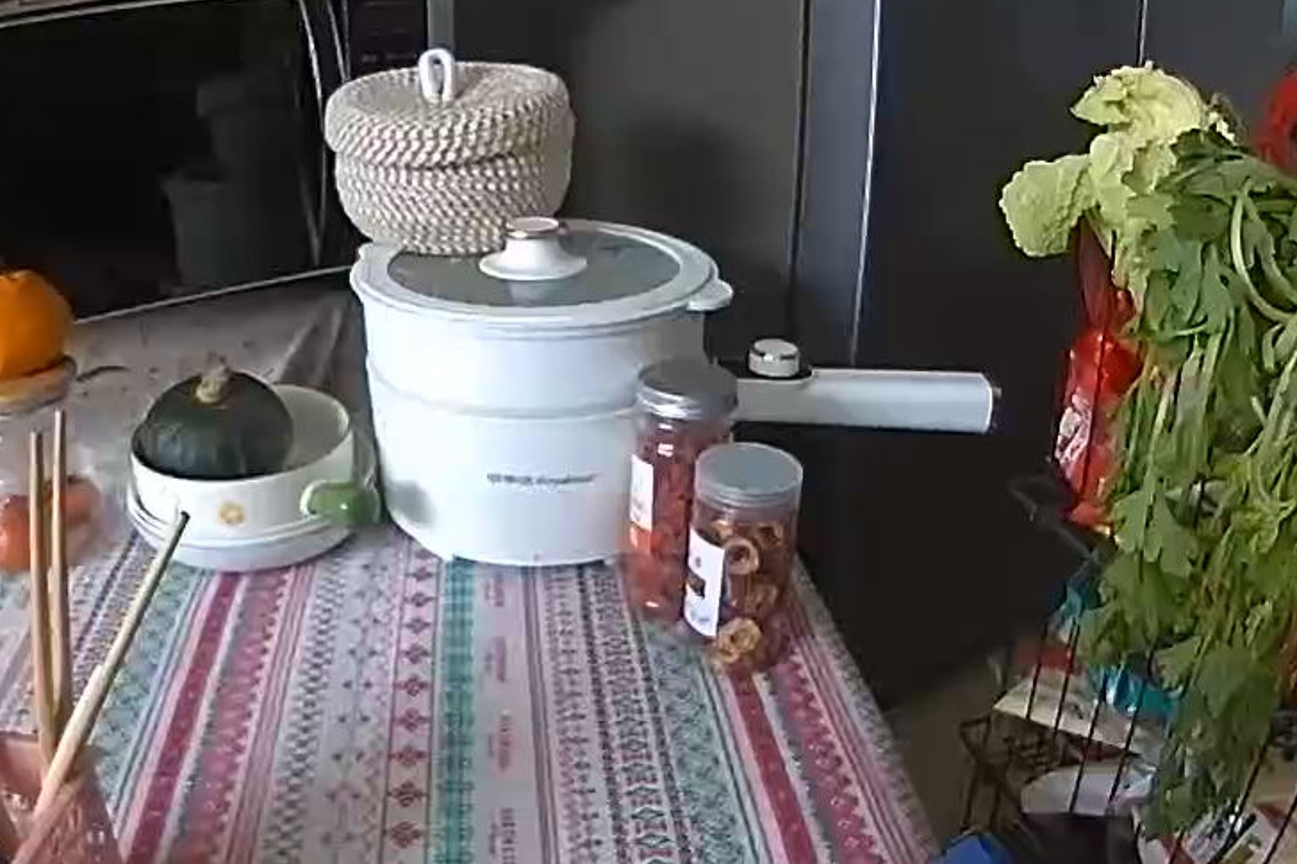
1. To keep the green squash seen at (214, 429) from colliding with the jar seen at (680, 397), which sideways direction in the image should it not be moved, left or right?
Right
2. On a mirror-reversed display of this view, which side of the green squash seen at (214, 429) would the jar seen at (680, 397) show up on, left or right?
Left
